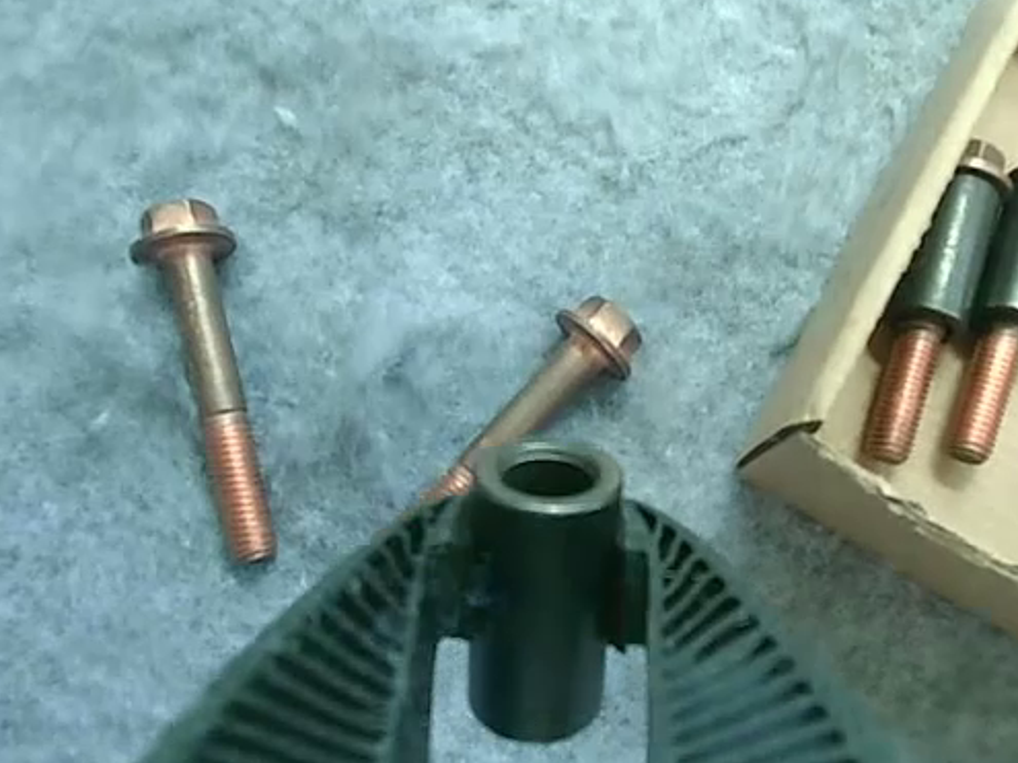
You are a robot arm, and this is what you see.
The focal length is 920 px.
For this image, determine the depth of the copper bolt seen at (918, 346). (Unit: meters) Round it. 0.20 meters
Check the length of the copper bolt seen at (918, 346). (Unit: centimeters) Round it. 3 centimeters
